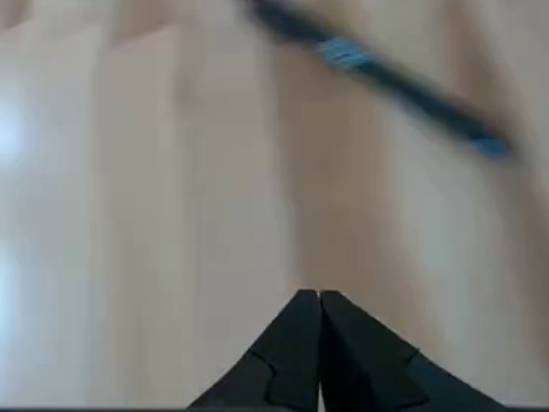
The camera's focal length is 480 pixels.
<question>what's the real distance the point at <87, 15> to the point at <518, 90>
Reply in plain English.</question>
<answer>I'd say 0.223 m.</answer>
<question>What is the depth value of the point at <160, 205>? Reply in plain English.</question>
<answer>I'd estimate 0.206 m.</answer>
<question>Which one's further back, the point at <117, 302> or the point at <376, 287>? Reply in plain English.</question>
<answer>The point at <117, 302>, I'd say.</answer>
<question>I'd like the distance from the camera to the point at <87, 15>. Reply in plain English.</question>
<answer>Roughly 0.271 m.</answer>
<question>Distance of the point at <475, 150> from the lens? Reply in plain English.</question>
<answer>That's 0.172 m.</answer>
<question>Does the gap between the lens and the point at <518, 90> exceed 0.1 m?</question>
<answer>yes</answer>
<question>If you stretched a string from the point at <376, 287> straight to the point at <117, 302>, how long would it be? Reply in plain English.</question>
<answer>I get 0.104 m.</answer>
